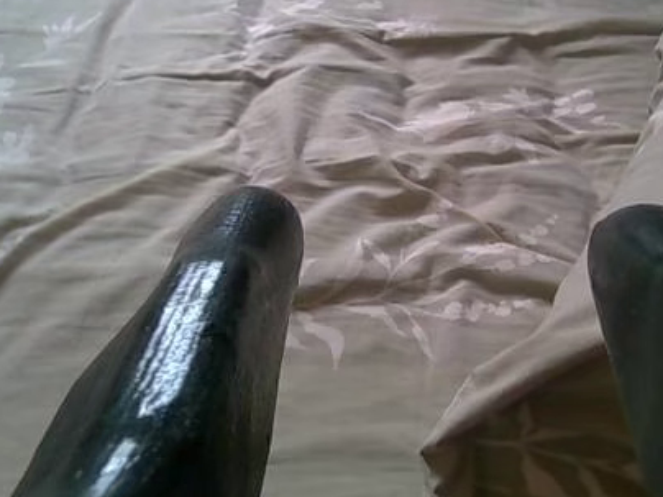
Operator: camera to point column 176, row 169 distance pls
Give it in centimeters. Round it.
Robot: roughly 54 cm
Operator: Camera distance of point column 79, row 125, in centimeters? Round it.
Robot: roughly 58 cm
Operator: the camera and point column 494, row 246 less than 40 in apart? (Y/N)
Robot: Y
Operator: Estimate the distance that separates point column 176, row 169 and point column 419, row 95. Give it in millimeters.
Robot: roughly 231 mm
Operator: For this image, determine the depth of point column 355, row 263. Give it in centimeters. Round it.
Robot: roughly 47 cm
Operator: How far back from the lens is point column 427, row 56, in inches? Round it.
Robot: roughly 26 in
